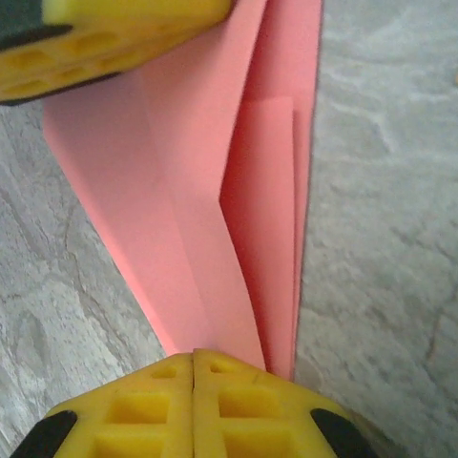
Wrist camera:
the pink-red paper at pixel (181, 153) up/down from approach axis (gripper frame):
Up 5 cm.
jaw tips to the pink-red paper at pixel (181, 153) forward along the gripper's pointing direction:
2 cm.
